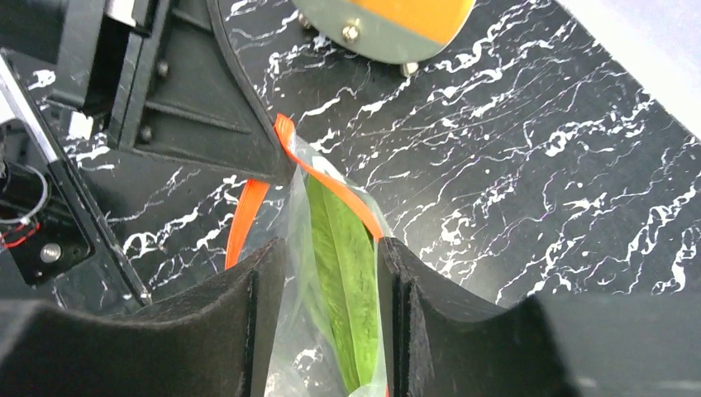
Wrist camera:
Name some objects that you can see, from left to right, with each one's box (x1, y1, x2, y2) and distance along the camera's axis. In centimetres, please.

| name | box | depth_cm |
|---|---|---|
| orange and gray container | [292, 0, 474, 76] | 40.1 |
| green leaf | [307, 178, 379, 392] | 30.2 |

